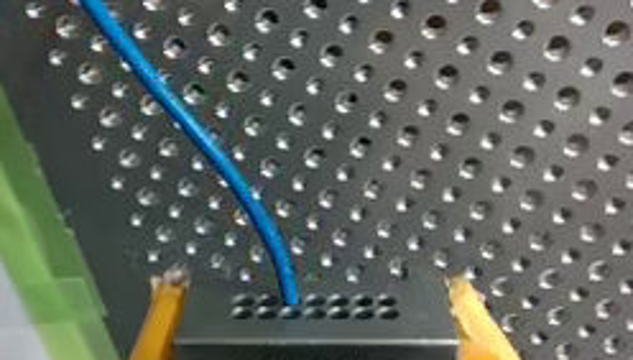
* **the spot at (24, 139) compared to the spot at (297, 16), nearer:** spot at (297, 16)
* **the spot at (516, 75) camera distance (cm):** 29.2
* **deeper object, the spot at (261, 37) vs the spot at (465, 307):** spot at (261, 37)
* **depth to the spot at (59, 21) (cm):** 31.0
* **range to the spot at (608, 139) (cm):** 29.8
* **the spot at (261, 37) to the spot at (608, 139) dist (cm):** 13.9
